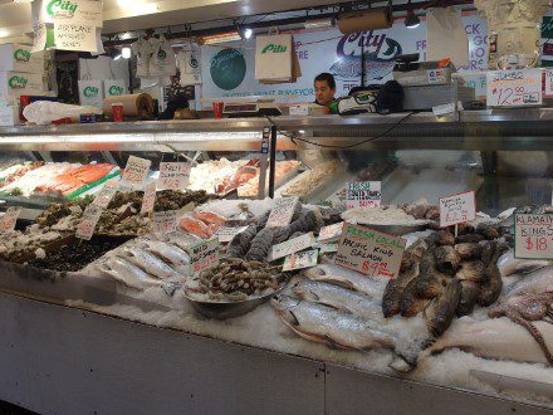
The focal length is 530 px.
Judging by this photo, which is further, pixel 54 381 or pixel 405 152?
pixel 405 152

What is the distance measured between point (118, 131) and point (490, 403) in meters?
4.57

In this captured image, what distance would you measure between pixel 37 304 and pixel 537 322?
2.75 metres

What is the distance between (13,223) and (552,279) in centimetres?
374

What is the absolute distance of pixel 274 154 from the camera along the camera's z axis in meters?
4.49

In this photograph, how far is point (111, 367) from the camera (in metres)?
2.97

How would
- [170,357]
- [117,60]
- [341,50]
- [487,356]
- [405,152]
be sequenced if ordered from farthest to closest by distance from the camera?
1. [117,60]
2. [341,50]
3. [405,152]
4. [170,357]
5. [487,356]

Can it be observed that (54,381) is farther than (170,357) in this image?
Yes

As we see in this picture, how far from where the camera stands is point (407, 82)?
3866 millimetres

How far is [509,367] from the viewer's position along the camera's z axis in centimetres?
190

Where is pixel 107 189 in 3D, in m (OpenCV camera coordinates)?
(-1.31, -0.15, 4.25)

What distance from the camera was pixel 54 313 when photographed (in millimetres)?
3192

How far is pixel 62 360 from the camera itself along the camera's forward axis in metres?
3.21

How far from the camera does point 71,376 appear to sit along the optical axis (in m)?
3.19

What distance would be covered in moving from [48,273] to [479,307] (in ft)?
8.17

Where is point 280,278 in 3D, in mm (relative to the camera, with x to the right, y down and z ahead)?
(28, 363, 2739)

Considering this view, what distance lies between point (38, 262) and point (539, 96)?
11.3 ft

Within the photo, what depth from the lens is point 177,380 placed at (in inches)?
106

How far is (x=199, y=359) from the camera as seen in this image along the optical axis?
8.52 feet

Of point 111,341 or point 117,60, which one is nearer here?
point 111,341

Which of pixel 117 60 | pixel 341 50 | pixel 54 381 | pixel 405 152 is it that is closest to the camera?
pixel 54 381

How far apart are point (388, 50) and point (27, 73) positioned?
6.48 meters

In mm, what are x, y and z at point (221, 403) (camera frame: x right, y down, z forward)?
(-251, 919, 2567)
